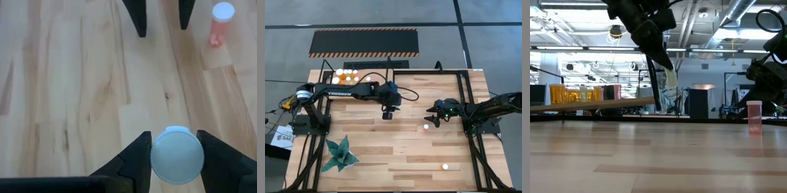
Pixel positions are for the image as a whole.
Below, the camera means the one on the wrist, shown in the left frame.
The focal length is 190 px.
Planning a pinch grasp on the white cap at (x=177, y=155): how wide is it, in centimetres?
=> 2.7 centimetres
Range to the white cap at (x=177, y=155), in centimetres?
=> 9.1 centimetres
